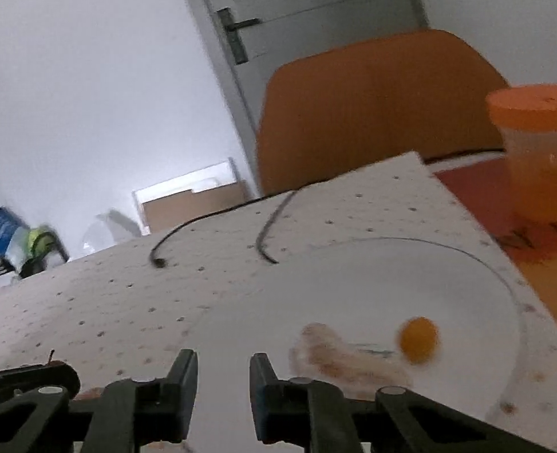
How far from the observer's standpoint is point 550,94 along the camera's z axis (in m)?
0.305

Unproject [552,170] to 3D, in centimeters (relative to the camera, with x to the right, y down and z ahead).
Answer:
(23.2, -5.1, 30.5)

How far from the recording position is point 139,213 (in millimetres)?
1812

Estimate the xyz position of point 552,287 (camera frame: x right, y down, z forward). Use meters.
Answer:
(0.198, 0.038, 0.259)

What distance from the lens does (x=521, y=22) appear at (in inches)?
34.87

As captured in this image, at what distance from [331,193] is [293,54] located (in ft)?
4.054

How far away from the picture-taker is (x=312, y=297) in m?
0.302

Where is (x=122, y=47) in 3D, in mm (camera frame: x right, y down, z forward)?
(-608, -743, 1553)

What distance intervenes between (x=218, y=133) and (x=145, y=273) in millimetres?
1316

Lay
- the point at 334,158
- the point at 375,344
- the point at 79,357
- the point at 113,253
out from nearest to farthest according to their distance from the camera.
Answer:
1. the point at 375,344
2. the point at 79,357
3. the point at 113,253
4. the point at 334,158

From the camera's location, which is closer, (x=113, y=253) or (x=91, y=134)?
(x=113, y=253)

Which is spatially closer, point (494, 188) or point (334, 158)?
point (494, 188)

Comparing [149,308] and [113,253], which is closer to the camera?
[149,308]

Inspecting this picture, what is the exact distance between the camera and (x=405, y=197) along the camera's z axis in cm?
44.8

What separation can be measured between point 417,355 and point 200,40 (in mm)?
1599

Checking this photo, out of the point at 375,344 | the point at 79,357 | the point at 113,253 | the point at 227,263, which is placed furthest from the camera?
the point at 113,253

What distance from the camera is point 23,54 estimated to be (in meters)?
1.527

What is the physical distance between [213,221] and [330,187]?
15.5 cm

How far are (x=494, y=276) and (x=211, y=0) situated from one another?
5.216ft

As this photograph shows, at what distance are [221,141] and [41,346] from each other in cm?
142.1

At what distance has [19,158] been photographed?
1714 millimetres

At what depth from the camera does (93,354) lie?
346 millimetres

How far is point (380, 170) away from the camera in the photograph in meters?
0.527
